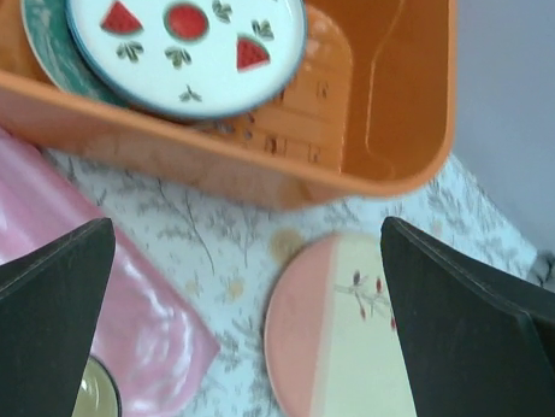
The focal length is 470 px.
(1) Is the plate @ (184, 9) closer to the image's left edge than to its right edge?
Solution: yes
(2) Suppose a fan blew on the plate @ (184, 9) from the side that faces the centre of the picture. Which way would it get pushed, right or left?
Solution: left
